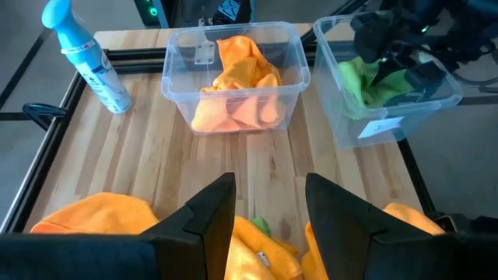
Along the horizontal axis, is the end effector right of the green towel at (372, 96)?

No

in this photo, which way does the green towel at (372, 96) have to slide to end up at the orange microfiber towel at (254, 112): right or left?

Left

